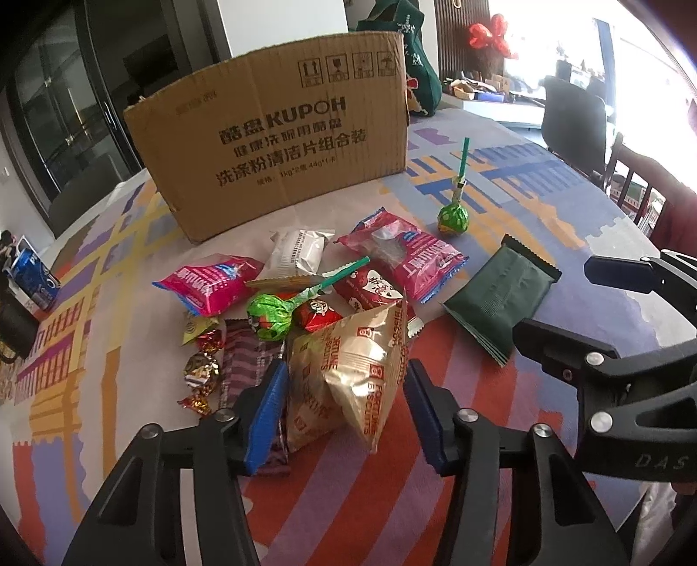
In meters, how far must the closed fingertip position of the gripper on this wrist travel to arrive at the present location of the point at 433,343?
0.052

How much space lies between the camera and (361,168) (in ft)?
0.757

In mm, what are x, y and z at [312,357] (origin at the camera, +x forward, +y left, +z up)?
(107, 13, -25)

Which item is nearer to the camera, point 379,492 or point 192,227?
point 379,492

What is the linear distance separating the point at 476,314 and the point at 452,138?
0.961 feet

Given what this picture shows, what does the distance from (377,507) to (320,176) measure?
0.803 feet

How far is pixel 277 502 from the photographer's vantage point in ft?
0.329

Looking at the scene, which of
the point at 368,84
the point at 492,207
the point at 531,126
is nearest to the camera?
the point at 368,84

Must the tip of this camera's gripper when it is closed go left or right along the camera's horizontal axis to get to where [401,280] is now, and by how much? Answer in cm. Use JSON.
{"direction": "right", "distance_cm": 3.2}

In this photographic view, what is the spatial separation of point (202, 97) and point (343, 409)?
21.0 centimetres

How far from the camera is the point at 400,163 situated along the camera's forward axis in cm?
24.1

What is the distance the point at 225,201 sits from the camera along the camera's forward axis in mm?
205

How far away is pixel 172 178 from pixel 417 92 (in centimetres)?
37.1

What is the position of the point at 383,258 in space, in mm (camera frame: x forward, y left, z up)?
(161, -23, 23)

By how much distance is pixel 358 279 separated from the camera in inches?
5.96

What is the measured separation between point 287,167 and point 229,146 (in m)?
0.053

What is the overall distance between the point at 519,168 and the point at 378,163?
0.600 ft

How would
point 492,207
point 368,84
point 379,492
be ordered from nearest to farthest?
point 379,492, point 368,84, point 492,207

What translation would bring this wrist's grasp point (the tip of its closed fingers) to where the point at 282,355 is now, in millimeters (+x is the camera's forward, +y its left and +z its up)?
(11, 34, 2)

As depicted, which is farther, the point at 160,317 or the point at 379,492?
the point at 160,317

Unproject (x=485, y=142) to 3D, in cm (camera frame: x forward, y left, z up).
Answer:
(29.6, -19.8, 21.9)

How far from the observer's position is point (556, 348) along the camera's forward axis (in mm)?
79

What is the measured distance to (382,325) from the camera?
0.362 ft

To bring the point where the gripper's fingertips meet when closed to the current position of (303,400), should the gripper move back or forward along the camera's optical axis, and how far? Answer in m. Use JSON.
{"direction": "back", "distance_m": 0.030}

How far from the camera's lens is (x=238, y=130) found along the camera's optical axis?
162 mm

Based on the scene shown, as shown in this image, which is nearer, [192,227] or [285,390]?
[285,390]

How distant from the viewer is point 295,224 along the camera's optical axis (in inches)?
8.68
